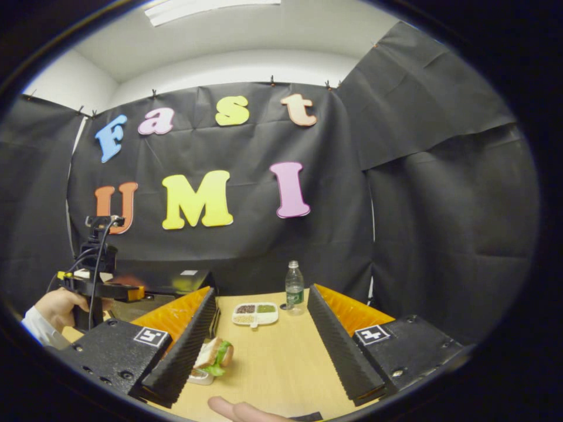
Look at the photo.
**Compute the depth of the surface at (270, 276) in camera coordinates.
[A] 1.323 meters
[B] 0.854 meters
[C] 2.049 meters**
[B] 0.854 meters

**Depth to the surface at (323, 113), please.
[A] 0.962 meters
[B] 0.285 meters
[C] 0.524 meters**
[A] 0.962 meters

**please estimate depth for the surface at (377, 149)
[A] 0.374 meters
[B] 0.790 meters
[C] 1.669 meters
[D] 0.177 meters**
[B] 0.790 meters

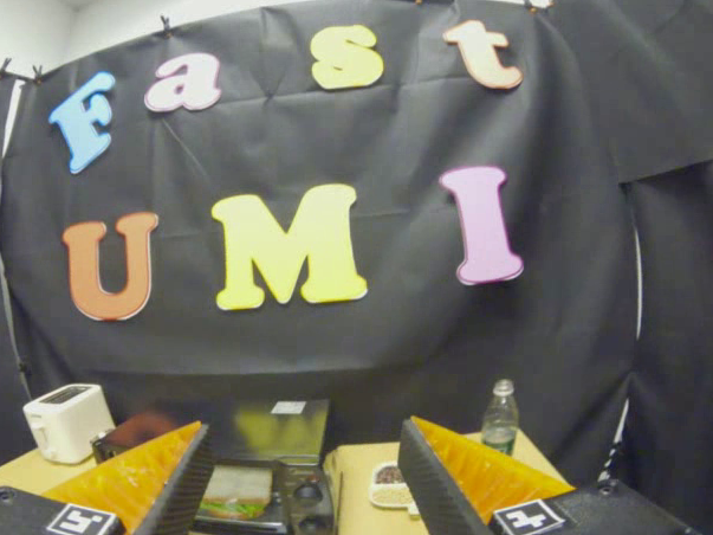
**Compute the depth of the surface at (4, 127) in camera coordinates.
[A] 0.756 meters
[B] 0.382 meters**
[A] 0.756 meters

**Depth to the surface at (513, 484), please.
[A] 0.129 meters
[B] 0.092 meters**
[B] 0.092 meters

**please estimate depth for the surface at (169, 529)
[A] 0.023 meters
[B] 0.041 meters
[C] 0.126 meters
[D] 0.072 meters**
[D] 0.072 meters

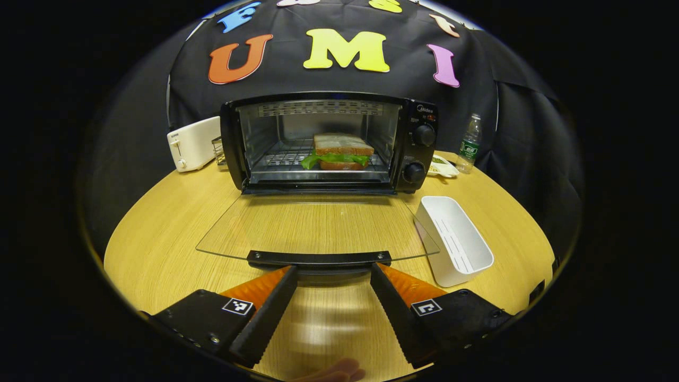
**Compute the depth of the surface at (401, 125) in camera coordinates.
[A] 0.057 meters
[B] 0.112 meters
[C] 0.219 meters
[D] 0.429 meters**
[C] 0.219 meters

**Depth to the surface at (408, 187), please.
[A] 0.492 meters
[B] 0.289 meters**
[B] 0.289 meters

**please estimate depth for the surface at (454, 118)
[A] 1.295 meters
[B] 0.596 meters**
[B] 0.596 meters

